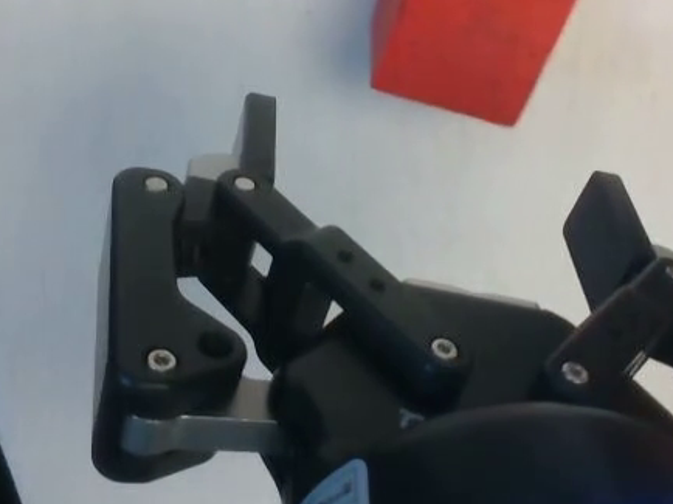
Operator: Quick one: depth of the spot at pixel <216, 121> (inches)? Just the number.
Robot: 14.3
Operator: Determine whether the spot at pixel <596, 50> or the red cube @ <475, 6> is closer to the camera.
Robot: red cube @ <475, 6>
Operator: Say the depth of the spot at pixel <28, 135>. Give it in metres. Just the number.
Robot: 0.371
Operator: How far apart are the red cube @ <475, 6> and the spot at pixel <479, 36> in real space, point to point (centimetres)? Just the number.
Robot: 0.9
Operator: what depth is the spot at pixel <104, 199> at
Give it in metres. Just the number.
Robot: 0.388
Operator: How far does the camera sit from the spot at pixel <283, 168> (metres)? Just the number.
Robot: 0.375
